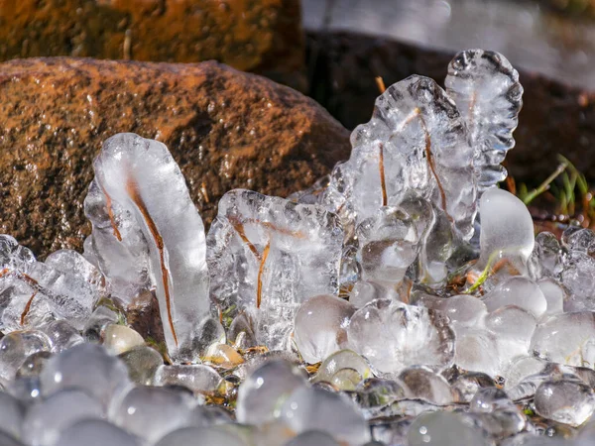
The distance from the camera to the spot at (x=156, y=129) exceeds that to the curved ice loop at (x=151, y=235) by 0.112 meters.
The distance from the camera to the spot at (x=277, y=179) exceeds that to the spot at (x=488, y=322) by 0.129 meters.
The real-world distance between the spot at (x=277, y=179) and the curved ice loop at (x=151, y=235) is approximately 0.131 meters.
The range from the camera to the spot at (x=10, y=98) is 0.492 meters.
